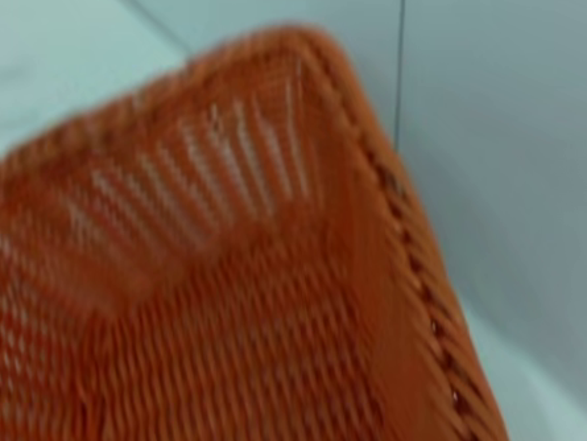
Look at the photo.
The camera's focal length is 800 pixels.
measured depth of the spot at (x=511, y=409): 15.1 inches
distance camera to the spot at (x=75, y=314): 17.4 inches
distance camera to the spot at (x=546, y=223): 12.9 inches
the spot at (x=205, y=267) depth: 18.3 inches
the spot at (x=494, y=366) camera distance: 15.7 inches
